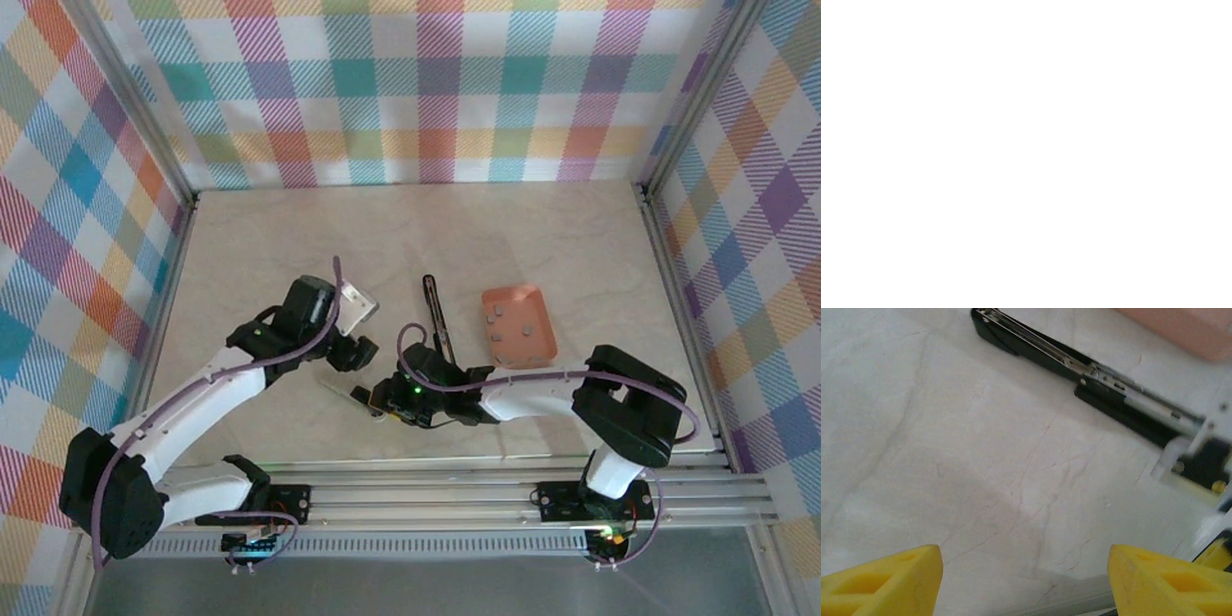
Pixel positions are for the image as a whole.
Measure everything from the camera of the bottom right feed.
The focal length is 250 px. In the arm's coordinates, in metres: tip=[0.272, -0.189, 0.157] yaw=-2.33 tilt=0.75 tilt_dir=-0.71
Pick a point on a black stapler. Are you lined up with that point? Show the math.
Black stapler: at (1039, 350)
Spot straight below the gripper: (1031, 547)
Offset right in the image ≈ 0.012 m
Offset up in the image ≈ 0.186 m
Image right, in the arm's axes = (cos(yaw), sin(yaw)) = (cos(-2.33), sin(-2.33)) = (-0.688, -0.725)
Image up, in the arm's axes = (-sin(yaw), cos(yaw)) = (0.725, -0.688)
Move = offset right · image right + offset up · image up = 0.012 · (-0.688, -0.725) + 0.186 · (0.725, -0.688) = (0.127, -0.137) m
Goal = tip + move = (0.272, -0.189) + (0.127, -0.137) = (0.399, -0.326) m
Distance to move = √(0.127² + (-0.137)²) = 0.187 m
Lined up (within 0.02 m)? 0.187 ≥ 0.02, so no
